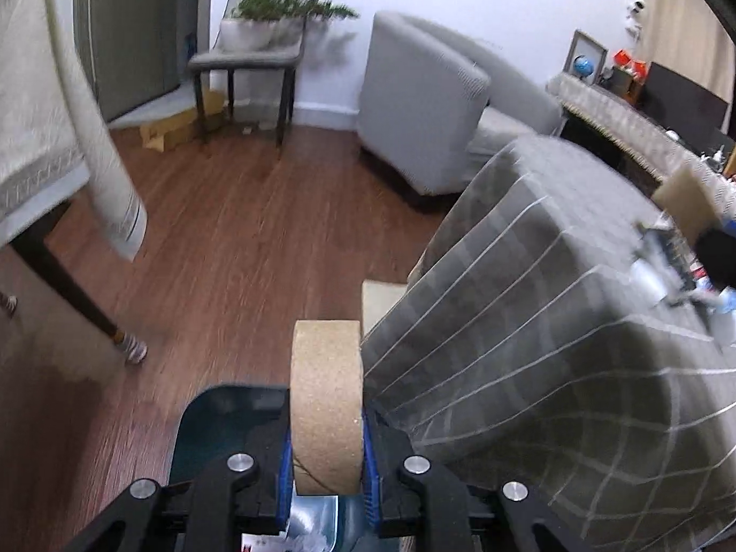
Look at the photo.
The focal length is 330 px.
i wonder if the tan cardboard tape roll seen at column 326, row 401 is wider than 3.3 cm
=> nope
Depth check: which is nearer the camera, the tan cardboard tape roll seen at column 326, row 401 or the teal trash bin seen at column 201, row 434?
=> the tan cardboard tape roll
